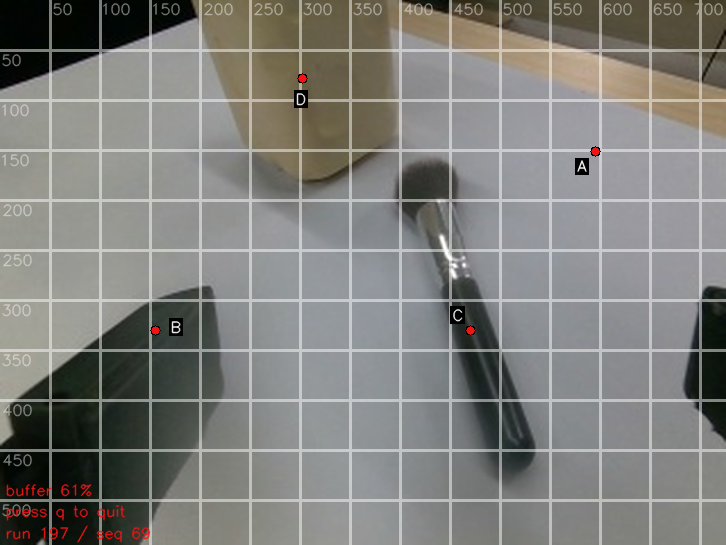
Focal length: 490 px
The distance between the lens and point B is 0.068 m.
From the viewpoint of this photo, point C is 0.192 m away.
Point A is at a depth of 0.282 m.
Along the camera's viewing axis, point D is 0.247 m out.
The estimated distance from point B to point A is 0.283 m.
